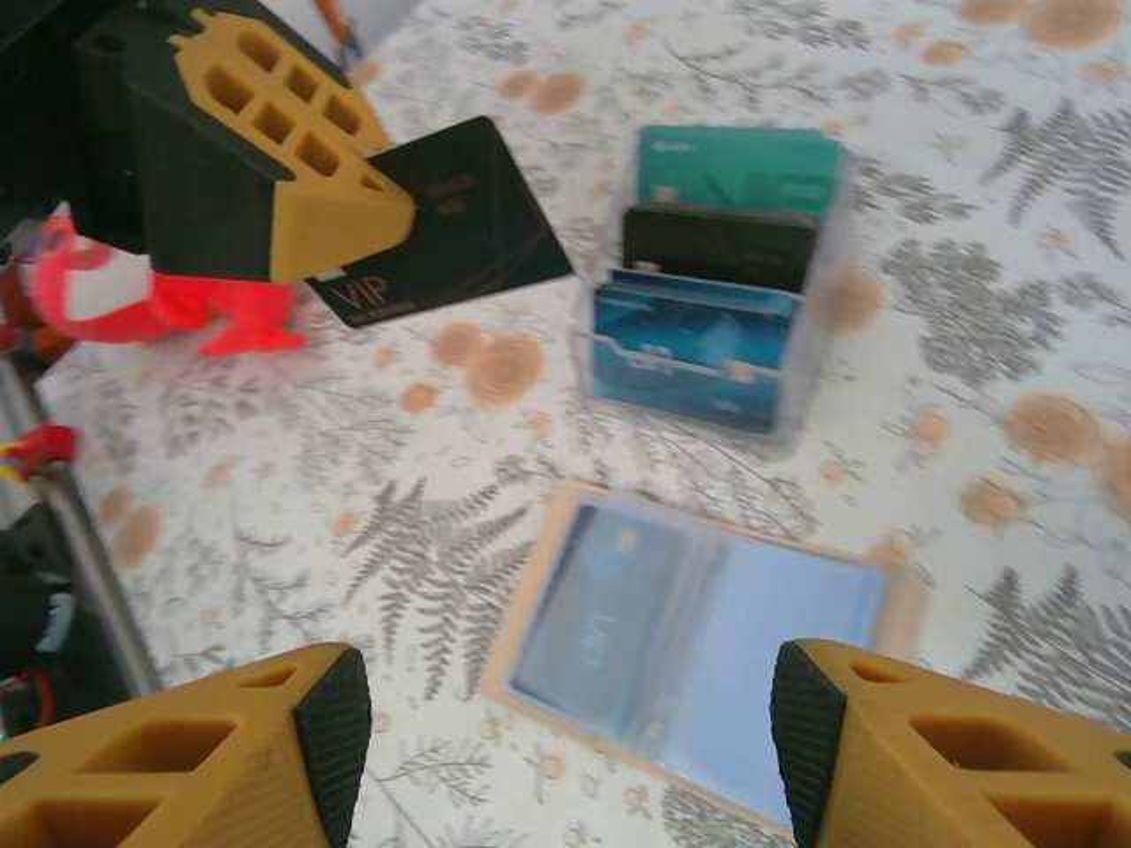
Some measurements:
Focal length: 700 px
**Question:** I'd like the real length of the bluish pocketed card @ 610,610, please. Give it in millimetres. A rough figure will do. Leave out the unit.
**Answer:** 88

**Question:** How wide does the bluish pocketed card @ 610,610 measure? Give it in millimetres. A rough figure will do. Leave out the unit.
**Answer:** 52

**Question:** Tell me how long the blue card @ 690,345 is, end to end. Give it in millimetres. A rough figure will do. Leave out the unit.
**Answer:** 85

**Question:** Estimate the camera's range to the black VIP card @ 451,219. Give it in millimetres. A rough figure will do. Leave out the unit.
**Answer:** 193

**Question:** what is distance between the teal card @ 741,168 and the blue card @ 690,345
Give it in millimetres. A rough figure will do. Leave out the unit.
**Answer:** 81

